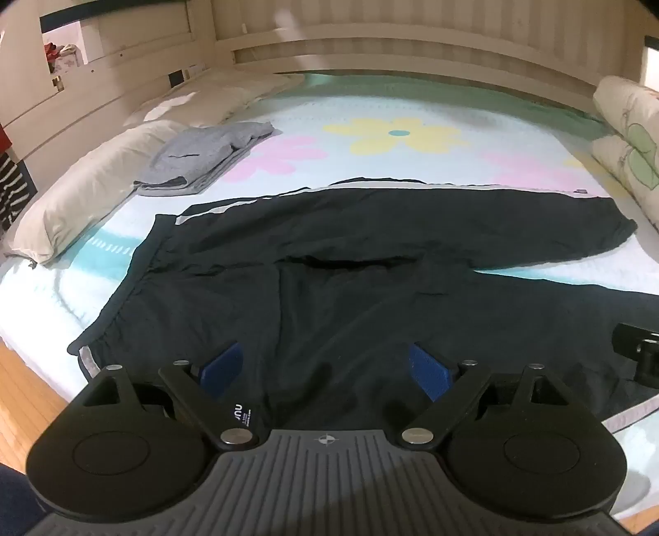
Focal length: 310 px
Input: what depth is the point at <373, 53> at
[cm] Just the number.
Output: 98.6
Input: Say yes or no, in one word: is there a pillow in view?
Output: Yes
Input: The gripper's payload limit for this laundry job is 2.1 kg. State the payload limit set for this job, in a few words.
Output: 2.1 kg
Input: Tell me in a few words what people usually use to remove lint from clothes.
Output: A lint roller
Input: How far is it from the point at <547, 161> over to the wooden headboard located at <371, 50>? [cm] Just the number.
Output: 84.7
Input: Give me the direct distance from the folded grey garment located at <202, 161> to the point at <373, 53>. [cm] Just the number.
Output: 91.0
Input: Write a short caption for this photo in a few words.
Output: Black pants spread on a bed
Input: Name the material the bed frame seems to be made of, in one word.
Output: Wood
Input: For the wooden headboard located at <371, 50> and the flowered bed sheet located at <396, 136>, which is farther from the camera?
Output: wooden headboard
